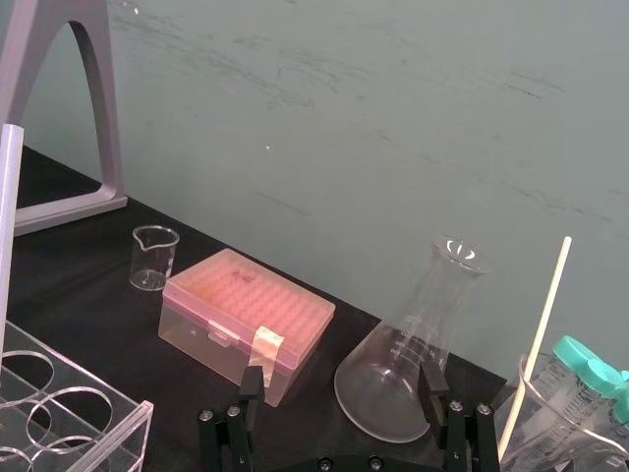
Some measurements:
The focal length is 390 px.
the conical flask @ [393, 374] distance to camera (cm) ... 28.0
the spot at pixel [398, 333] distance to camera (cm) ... 27.7
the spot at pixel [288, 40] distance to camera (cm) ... 61.8
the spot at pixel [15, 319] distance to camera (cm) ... 27.8
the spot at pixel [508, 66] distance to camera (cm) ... 53.2
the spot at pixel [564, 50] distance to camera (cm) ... 50.6
